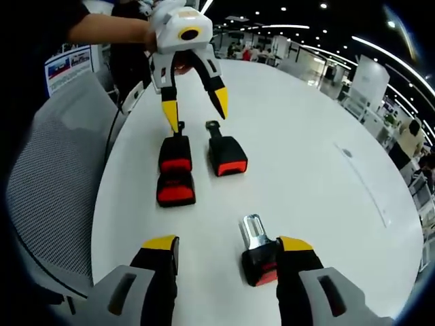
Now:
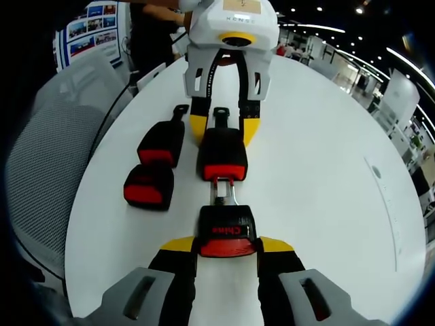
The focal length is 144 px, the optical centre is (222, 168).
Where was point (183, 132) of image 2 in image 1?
[188, 143]
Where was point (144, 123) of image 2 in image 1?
[147, 140]
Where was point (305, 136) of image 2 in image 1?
[281, 133]
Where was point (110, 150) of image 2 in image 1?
[122, 167]
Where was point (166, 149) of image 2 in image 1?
[184, 157]
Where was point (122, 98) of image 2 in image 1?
[117, 119]
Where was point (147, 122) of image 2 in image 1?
[150, 139]
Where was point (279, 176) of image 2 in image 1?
[268, 165]
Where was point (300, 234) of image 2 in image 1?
[294, 202]
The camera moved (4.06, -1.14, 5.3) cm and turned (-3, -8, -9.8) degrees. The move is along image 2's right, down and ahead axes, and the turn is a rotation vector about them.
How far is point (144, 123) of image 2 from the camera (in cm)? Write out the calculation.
Same point in image 1: (147, 140)
Lens distortion: too large to triangulate
Depth ~ 23.0 cm
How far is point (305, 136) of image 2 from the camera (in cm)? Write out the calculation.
Same point in image 1: (281, 133)
Lens distortion: too large to triangulate
Depth ~ 23.3 cm
